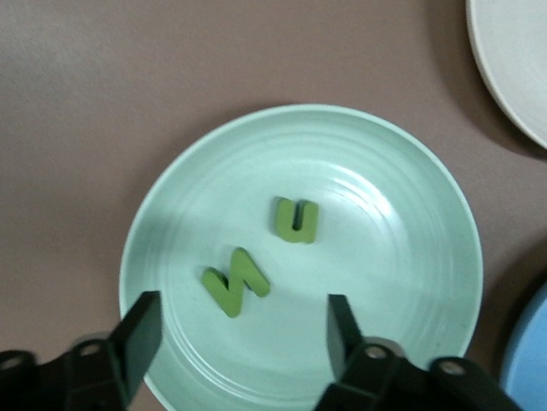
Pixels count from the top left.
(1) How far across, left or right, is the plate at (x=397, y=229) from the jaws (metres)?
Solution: right by 0.087
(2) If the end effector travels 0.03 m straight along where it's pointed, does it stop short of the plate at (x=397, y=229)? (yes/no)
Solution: Yes
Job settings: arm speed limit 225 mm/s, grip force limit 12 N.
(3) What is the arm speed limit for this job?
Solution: 225 mm/s
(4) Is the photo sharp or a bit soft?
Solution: A bit soft
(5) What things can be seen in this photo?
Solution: Plates, green letters, black gripper fingers, a blue object, tabletop
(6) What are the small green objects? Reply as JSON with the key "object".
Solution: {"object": "letters"}
